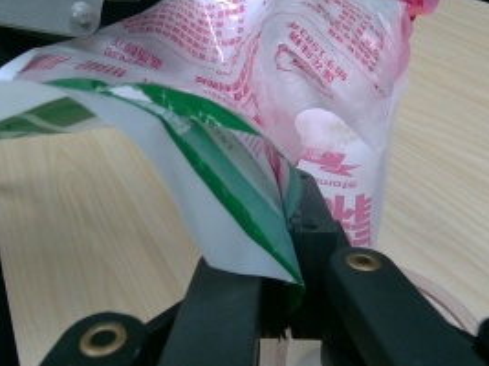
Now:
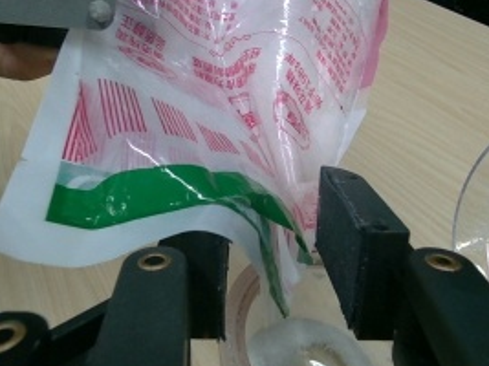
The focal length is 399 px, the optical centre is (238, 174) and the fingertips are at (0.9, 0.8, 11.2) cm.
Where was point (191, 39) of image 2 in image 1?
[195, 62]
